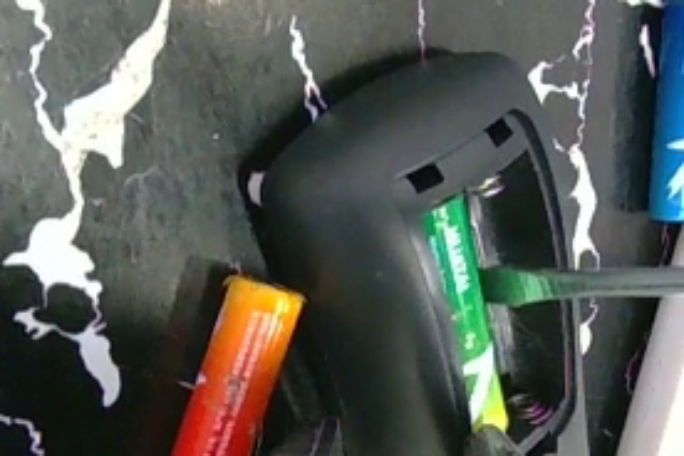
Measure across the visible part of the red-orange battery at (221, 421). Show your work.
True size ≈ 1.1 cm
Edges: (187, 410), (259, 434)
Apparent size = √((259 − 187)² + (434 − 410)²) = 76 px
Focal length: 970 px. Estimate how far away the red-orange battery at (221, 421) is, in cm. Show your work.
Distance = focal length × true size ÷ apparent size = 970 × 1.1 ÷ 76 = 14.0 cm
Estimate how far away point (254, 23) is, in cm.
12.6
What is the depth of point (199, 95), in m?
0.124
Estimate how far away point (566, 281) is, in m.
0.138
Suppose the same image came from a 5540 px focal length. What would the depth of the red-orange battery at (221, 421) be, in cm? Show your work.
Distance = focal length × true size ÷ apparent size = 5540 × 1.1 ÷ 76 = 80.2 cm
